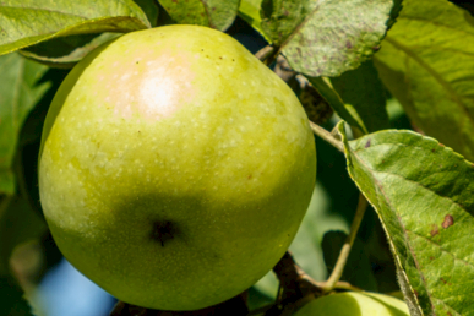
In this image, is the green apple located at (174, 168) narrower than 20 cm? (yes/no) Yes
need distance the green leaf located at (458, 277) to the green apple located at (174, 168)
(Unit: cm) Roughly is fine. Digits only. 7
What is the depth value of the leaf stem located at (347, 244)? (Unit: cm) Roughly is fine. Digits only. 36
